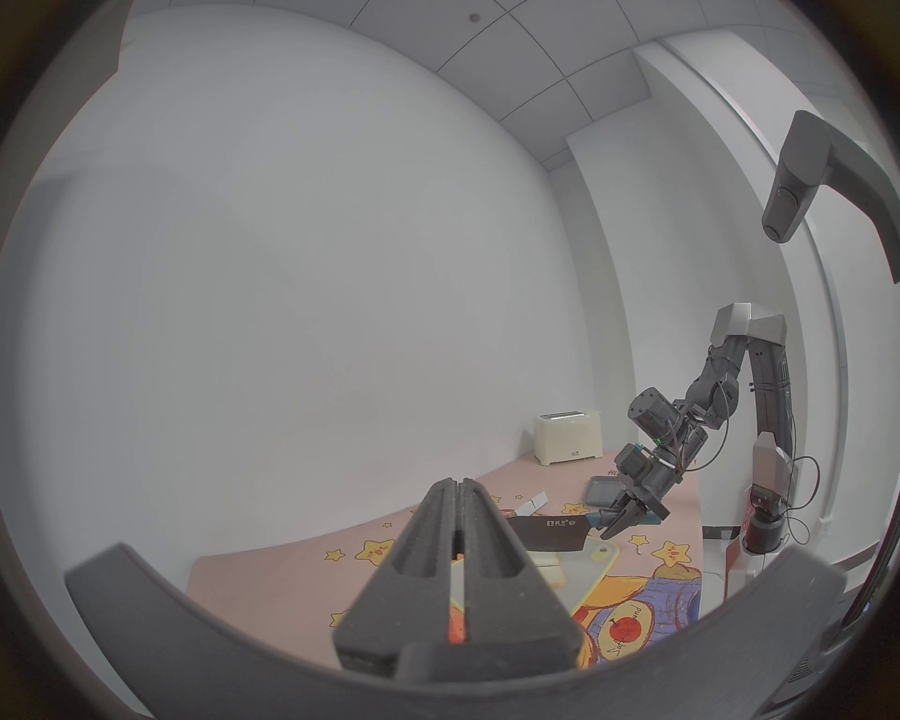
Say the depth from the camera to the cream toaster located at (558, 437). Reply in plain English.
It's roughly 30.1 inches from the lens.
